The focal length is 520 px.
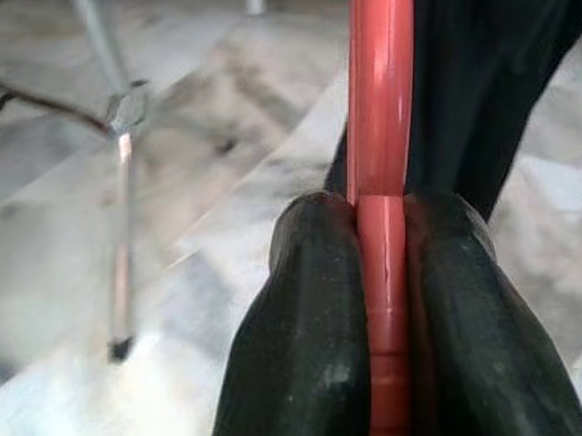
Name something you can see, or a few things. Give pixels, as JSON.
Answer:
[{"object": "hanger bar", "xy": [380, 107]}]

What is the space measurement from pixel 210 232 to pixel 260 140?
0.766ft

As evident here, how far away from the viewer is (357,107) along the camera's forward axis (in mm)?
87

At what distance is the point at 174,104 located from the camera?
3.670 feet

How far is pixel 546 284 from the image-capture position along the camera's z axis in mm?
865

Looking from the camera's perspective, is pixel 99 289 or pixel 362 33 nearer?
pixel 362 33

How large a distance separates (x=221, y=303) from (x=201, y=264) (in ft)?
0.259

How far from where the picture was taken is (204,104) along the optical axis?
111.8 cm

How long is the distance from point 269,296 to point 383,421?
2.3 centimetres

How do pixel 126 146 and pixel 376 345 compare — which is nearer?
pixel 376 345

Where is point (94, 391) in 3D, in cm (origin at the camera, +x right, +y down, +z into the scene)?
(-27.7, 24.6, 78.8)

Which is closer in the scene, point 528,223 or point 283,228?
point 283,228

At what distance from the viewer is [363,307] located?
0.064 metres

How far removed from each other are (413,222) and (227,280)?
81.7cm

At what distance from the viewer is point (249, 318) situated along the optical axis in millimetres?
66

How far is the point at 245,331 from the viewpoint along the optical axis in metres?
0.065

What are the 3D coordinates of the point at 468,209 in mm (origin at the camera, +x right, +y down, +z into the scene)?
(28, -1, 82)

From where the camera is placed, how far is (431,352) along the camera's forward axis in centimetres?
6.2
